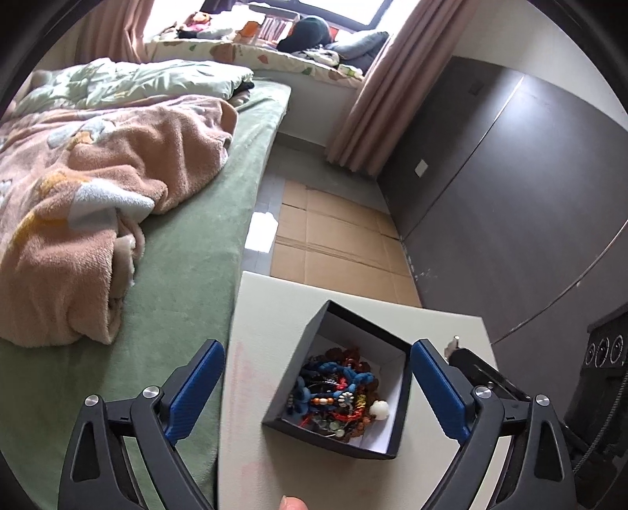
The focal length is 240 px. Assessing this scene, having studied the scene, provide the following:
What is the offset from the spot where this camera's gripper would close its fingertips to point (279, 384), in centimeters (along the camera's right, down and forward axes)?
(-3.3, 6.7, 7.1)

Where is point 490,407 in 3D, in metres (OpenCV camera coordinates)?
(0.058, 0.045, 0.055)

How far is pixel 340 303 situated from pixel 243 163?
1.064 ft

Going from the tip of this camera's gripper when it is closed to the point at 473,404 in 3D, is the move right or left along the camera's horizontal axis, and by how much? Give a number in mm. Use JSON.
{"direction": "right", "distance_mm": 53}

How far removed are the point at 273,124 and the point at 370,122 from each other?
924 millimetres

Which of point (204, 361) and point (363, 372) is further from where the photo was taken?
point (363, 372)

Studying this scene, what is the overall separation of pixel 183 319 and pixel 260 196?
97.3 centimetres

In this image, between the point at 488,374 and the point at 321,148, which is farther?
the point at 321,148

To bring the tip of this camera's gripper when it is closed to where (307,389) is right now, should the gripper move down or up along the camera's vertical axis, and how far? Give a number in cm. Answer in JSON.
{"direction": "down", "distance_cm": 5.6}

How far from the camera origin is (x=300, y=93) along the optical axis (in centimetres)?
120.6

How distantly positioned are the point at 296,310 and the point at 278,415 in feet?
0.439

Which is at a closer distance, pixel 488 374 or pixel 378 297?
pixel 488 374

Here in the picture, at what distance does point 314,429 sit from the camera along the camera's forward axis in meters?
0.170

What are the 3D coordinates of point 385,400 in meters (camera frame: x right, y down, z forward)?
(0.067, 0.124, 0.204)

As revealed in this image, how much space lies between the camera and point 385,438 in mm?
166

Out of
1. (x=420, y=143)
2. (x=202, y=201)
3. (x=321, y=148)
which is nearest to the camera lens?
(x=202, y=201)

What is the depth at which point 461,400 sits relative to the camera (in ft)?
0.206

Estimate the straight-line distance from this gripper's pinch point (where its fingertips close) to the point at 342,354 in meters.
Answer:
0.110

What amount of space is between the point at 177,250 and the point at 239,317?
0.109 m

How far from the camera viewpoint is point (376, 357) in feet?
0.803

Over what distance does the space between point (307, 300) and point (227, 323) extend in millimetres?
95

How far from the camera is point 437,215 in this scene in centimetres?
102.3

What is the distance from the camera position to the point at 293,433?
0.517 feet

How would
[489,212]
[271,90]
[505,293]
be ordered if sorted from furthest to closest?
1. [271,90]
2. [489,212]
3. [505,293]

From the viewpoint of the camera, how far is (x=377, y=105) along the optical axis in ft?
3.768

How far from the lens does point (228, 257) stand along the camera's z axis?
27.1 cm

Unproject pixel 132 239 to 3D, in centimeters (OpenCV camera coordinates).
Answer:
(-17.2, -3.1, 17.9)
